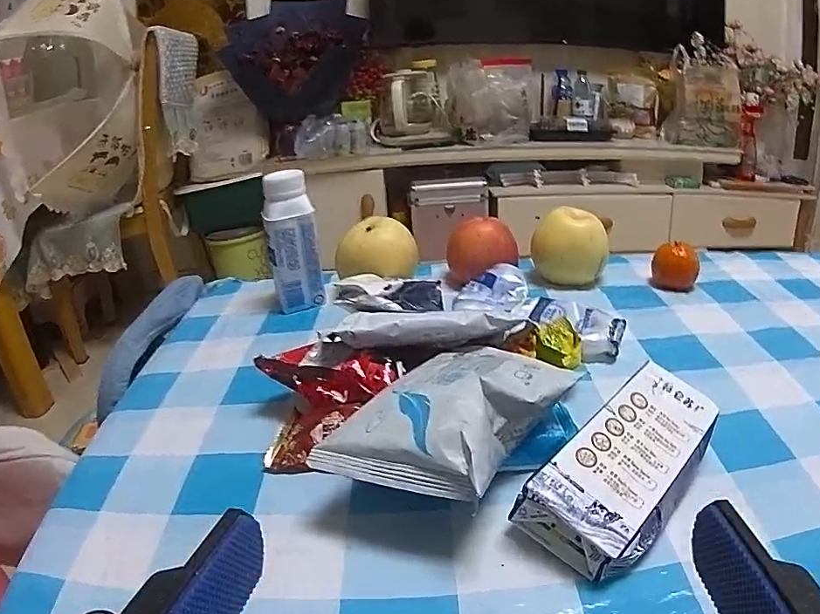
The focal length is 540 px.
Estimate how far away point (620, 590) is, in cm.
23.1
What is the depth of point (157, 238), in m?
1.26
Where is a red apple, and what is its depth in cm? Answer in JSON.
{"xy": [482, 250], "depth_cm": 50.8}
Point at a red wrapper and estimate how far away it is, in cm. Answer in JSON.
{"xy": [336, 394], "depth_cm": 33.0}
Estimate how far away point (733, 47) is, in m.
1.53
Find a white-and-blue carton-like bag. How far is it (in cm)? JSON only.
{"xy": [616, 481], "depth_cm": 24.8}
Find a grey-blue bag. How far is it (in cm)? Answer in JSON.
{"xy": [450, 429], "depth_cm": 23.8}
